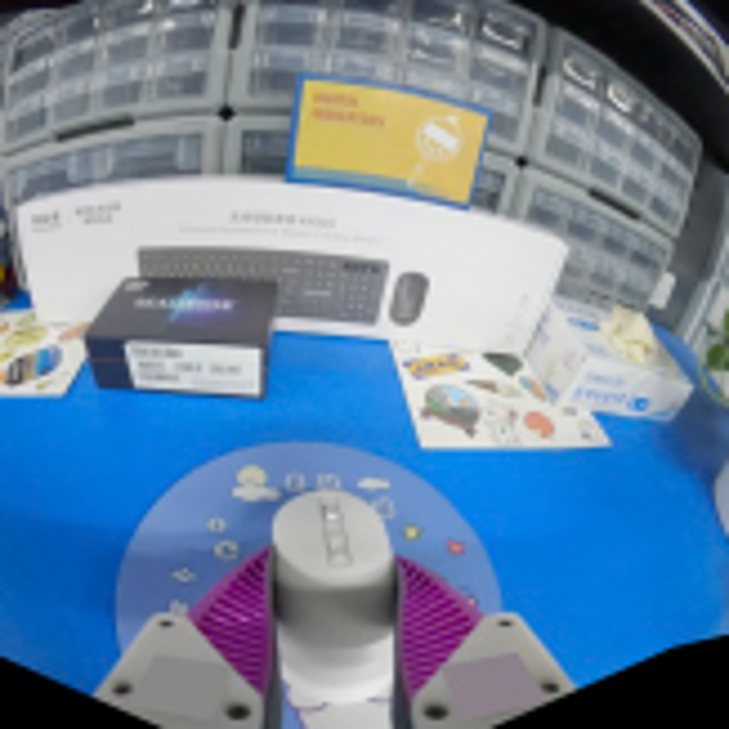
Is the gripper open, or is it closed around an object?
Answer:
Closed around an object
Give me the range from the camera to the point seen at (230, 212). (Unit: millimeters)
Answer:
284mm
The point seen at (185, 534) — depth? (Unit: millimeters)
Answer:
187mm
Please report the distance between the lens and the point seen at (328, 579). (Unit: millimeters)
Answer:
115mm
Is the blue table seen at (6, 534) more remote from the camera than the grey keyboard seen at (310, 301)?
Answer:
No
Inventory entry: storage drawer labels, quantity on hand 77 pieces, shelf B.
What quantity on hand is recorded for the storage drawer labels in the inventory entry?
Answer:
77 pieces
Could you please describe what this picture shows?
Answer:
The picture shows a gripper with purple fingers around a pale grey, round-topped object above a blue surface, with boxes, sticker sheets and clear-fronted storage drawers behind it.
